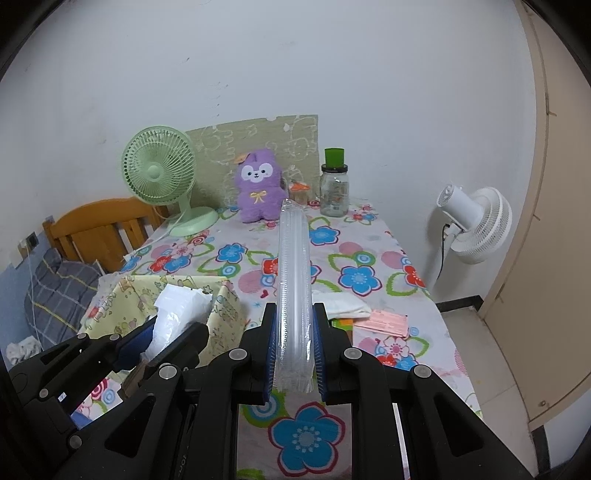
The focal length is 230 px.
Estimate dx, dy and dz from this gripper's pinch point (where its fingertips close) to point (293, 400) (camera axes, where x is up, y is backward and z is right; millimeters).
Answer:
(-141, -104, -2)

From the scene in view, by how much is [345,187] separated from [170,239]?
0.52 m

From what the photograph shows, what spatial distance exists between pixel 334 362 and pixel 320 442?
201 mm

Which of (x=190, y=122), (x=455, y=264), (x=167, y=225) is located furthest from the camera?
(x=455, y=264)

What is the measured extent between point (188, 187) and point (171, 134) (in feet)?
0.49

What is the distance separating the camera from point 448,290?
103.0 cm

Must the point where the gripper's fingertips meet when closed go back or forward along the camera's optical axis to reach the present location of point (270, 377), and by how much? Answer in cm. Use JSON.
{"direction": "back", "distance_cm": 5.2}

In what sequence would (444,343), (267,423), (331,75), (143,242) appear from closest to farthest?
(267,423) → (444,343) → (331,75) → (143,242)

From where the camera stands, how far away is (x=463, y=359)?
858mm

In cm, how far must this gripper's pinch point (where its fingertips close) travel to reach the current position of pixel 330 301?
18.6

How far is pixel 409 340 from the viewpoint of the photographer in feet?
0.94

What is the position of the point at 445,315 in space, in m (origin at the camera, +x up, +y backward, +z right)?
(-0.378, -1.117, 0.918)

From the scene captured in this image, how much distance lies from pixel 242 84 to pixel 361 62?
367mm

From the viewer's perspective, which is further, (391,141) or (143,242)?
(143,242)

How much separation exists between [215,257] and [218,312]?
28.2cm

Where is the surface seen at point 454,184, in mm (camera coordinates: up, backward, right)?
(265, -690, 623)

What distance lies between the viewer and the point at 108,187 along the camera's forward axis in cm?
67.1

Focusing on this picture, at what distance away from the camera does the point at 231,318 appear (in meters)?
0.28

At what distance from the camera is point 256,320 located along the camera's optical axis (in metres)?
0.34

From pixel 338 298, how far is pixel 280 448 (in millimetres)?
215

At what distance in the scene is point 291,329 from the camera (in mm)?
104

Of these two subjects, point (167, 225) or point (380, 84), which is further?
point (167, 225)

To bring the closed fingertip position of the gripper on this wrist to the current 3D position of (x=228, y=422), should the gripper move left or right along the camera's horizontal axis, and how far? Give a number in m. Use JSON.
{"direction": "left", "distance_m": 0.019}

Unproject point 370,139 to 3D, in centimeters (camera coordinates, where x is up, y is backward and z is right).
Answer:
(36.0, -62.8, 24.2)

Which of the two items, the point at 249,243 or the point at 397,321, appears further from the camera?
the point at 249,243

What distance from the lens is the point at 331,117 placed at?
595 millimetres

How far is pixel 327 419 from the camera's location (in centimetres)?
20.9
